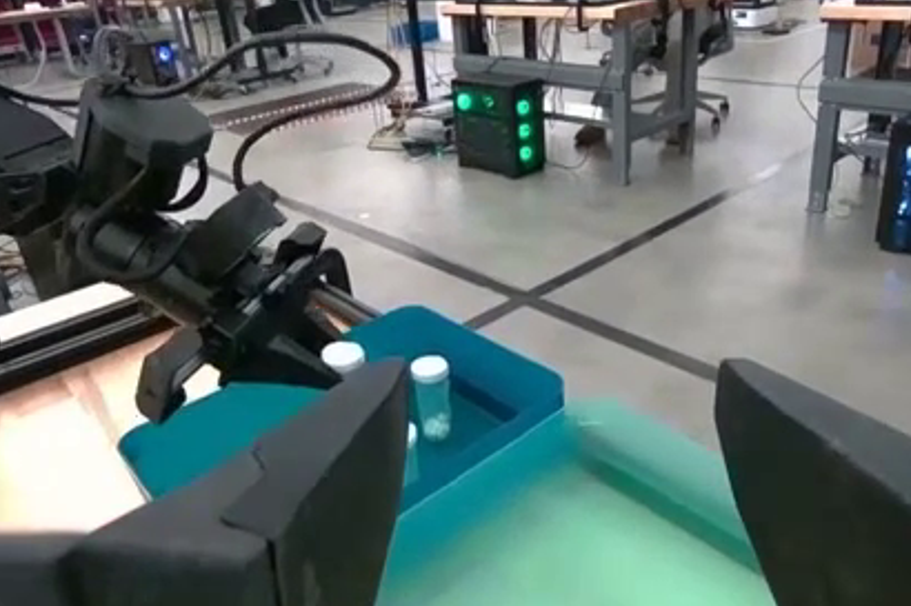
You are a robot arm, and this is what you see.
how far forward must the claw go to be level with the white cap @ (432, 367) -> 0.380 meters
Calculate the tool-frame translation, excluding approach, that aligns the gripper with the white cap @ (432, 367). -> 0.055 meters left, then 0.194 meters down
